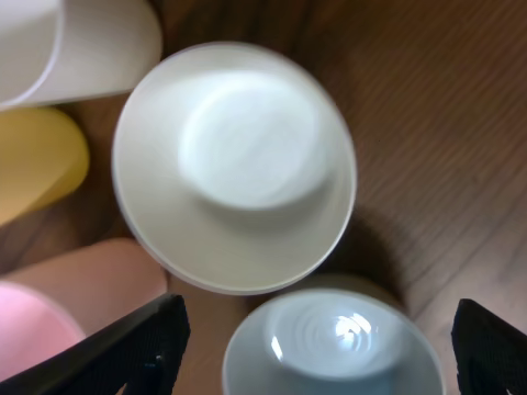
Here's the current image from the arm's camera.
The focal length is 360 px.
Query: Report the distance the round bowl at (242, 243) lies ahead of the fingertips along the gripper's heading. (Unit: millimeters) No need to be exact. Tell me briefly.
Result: That'd be 115 mm.
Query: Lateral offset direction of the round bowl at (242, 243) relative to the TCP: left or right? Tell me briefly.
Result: Left for the round bowl at (242, 243).
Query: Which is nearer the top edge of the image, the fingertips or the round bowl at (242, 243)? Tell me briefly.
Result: The round bowl at (242, 243) is nearer the top of the image than the fingertips.
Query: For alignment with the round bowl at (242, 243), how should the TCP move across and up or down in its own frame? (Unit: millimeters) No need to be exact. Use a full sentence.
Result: It's 46 mm left and 46 mm down in the gripper's frame.
